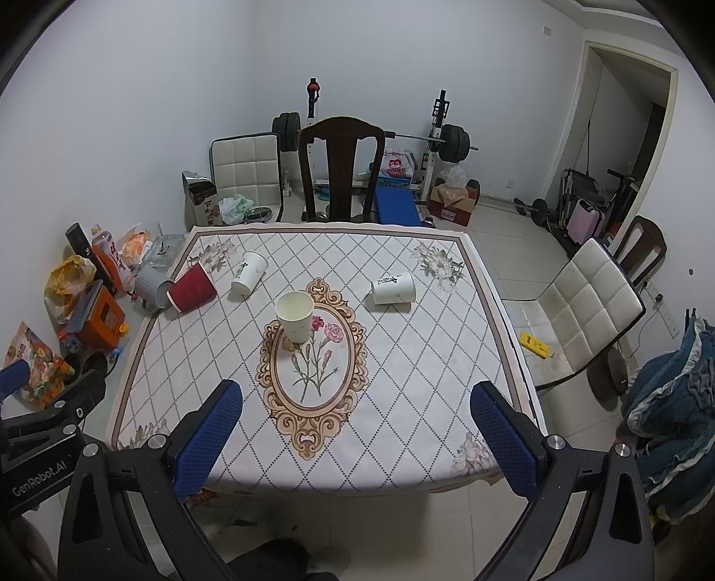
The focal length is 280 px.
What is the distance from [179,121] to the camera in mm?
848

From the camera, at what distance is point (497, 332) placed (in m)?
0.59

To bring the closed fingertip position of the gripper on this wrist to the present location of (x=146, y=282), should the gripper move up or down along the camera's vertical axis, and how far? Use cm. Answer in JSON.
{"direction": "up", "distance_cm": 8.7}

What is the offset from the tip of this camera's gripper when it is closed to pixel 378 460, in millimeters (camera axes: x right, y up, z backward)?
(38, -228, -278)

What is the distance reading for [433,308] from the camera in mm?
632

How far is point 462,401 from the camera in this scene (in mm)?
484

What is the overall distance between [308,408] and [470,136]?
264.6 centimetres

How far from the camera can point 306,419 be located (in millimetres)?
448

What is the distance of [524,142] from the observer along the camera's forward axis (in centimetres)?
204.4

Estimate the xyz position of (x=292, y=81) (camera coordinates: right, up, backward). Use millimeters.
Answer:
(-506, 1790, -1643)

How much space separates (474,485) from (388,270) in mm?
1012

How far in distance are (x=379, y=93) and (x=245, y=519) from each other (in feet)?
9.30

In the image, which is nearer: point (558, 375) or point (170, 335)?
point (170, 335)

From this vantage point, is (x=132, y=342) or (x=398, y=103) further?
(x=398, y=103)

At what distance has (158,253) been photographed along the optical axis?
0.70 metres

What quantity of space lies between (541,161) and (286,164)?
265.8cm

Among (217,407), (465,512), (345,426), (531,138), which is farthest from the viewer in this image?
(531,138)

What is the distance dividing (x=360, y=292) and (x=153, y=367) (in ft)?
1.70

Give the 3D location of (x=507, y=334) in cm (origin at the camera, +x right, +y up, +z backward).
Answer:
(37.0, -7.5, -59.2)

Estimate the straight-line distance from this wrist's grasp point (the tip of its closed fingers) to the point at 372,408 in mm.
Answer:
376

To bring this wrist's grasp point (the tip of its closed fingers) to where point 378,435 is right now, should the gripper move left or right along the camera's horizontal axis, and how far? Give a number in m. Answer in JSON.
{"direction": "right", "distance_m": 0.039}

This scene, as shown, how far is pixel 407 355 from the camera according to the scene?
0.55 meters

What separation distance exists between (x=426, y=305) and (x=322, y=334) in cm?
25.5

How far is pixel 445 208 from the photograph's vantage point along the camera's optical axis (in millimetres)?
2169

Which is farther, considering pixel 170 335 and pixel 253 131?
pixel 253 131

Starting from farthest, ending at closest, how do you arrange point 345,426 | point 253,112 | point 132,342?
point 253,112
point 132,342
point 345,426

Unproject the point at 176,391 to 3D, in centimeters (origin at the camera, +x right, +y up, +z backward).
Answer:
(-36.0, -17.9, -45.0)
